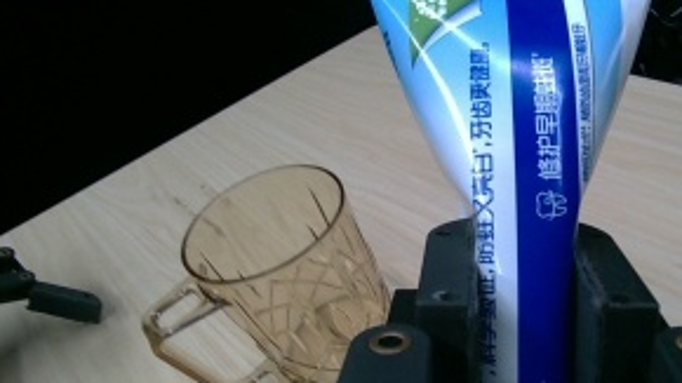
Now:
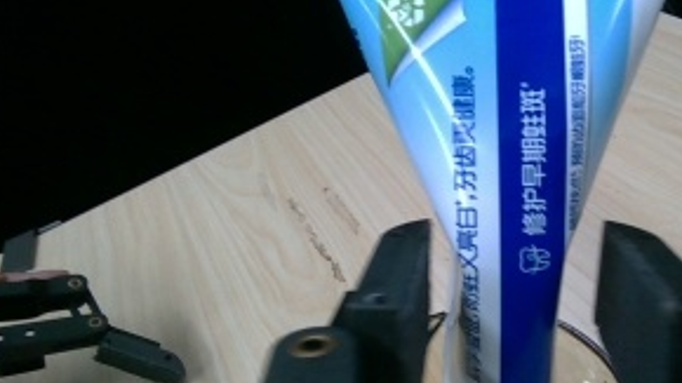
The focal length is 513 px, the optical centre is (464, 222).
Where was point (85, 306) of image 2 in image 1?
[13, 271]
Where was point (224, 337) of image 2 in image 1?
[129, 289]
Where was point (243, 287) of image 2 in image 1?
[141, 258]
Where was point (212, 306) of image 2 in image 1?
[117, 274]
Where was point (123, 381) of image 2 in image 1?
[48, 334]
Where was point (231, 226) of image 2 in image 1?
[127, 223]
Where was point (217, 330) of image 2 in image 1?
[123, 287]
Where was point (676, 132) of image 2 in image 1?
hidden
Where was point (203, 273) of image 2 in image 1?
[107, 257]
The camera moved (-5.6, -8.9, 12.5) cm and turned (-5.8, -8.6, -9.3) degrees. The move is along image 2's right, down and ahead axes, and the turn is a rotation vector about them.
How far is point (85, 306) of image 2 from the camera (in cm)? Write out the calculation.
Same point in image 1: (13, 271)
Lens distortion: small
Corrected for the turn = (13, 271) rotated by (5.8, 8.6, 9.3) degrees = (136, 157)
Parallax in y = 157 - 306 = -149 px
Pixels from centre = 157 - 222 = -65 px
Depth = (focal length * move down - pixels from centre * move ahead) / parallax = (513 * (-8.9) - (-65) * 12.5) / (-149) = (-4565.7 - (-812.5)) / (-149) = -3753.2 / (-149) = 25.2 cm
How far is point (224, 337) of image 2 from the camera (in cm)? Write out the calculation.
Same point in image 1: (129, 289)
Lens distortion: small
Corrected for the turn = (129, 289) rotated by (5.8, 8.6, 9.3) degrees = (229, 189)
Parallax in y = 189 - 337 = -148 px
Pixels from centre = 189 - 222 = -33 px
Depth = (focal length * move down - pixels from centre * move ahead) / parallax = (513 * (-8.9) - (-33) * 12.5) / (-148) = (-4565.7 - (-412.5)) / (-148) = -4153.2 / (-148) = 28.1 cm
